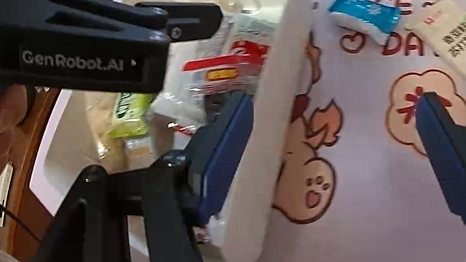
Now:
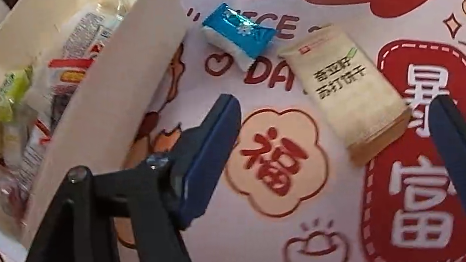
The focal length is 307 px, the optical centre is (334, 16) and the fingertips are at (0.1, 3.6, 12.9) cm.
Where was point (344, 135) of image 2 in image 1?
out of view
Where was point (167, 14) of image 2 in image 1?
[304, 5]
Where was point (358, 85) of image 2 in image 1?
out of view
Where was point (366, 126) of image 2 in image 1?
out of view
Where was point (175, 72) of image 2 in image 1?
[312, 56]
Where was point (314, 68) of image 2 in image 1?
[441, 34]
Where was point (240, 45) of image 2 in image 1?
[375, 24]
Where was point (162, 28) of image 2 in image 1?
[302, 17]
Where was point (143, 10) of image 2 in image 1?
[294, 2]
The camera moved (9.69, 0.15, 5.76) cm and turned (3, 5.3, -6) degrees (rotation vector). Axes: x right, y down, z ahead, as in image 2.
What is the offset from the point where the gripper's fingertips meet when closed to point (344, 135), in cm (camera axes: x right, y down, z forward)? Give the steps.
Same point in image 1: out of view, so can't triangulate
Estimated depth ≈ 21.4 cm
Right of the camera ≈ 0.8 cm
Down from the camera ≈ 8.8 cm
From the fingertips = (right, down, depth) − fingertips = (0.8, 8.8, 21.4) − (0.1, 3.6, 12.9) = (0.7, 5.2, 8.5) cm
Between the fingers? no
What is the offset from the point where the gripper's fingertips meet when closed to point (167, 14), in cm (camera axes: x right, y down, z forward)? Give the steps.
Same point in image 1: (304, 5)
Lens distortion: too large to triangulate
Estimated depth ≈ 25.7 cm
Right of the camera ≈ -15.7 cm
Down from the camera ≈ -0.2 cm
From the fingertips = (right, down, depth) − fingertips = (-15.7, -0.2, 25.7) − (0.1, 3.6, 12.9) = (-15.8, -3.8, 12.8) cm
Between the fingers? no
